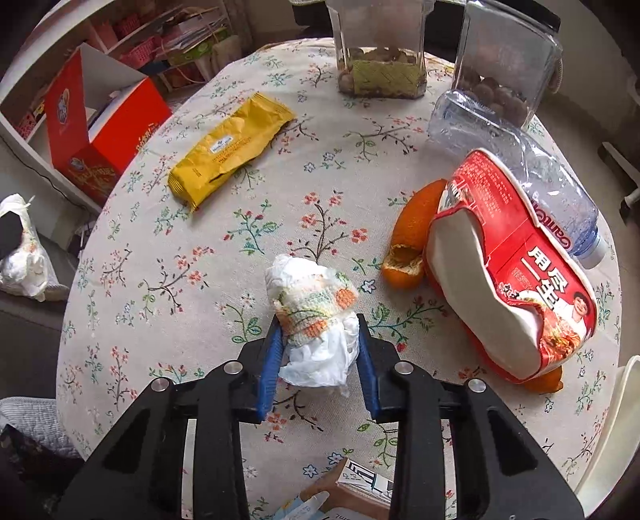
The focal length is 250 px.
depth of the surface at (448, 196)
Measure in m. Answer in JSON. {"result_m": 0.101}
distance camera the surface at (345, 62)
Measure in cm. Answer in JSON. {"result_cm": 17.8}
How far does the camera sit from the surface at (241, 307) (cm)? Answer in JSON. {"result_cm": 15.0}
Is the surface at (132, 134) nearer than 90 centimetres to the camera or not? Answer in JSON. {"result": true}
